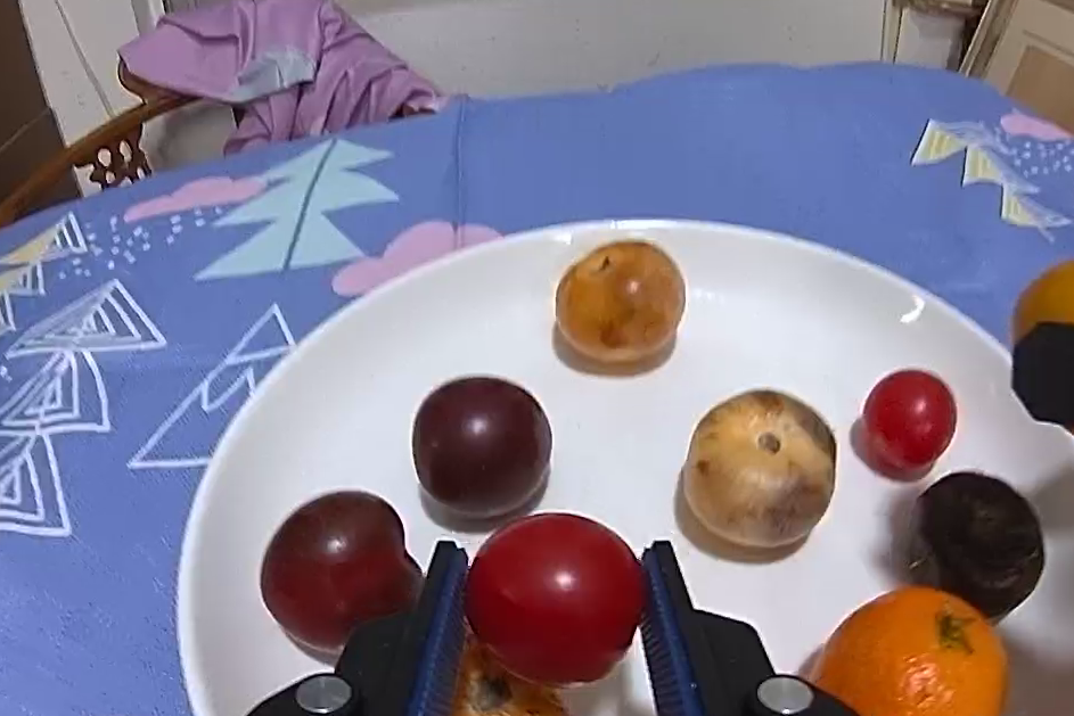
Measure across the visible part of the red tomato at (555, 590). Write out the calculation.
Real size ≈ 2.8 cm
Opposite edges: (555, 513), (555, 683)
Size in pixels = 683 − 513 = 170 px
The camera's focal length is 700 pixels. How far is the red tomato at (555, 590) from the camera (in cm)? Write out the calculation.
Depth = focal length × real size ÷ size in pixels = 700 × 2.8 ÷ 170 = 11.5 cm
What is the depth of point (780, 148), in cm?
38.9
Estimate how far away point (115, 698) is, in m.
0.16
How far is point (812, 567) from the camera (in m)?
0.18
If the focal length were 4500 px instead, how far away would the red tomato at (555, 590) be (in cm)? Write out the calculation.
Depth = focal length × real size ÷ size in pixels = 4500 × 2.8 ÷ 170 = 74.1 cm
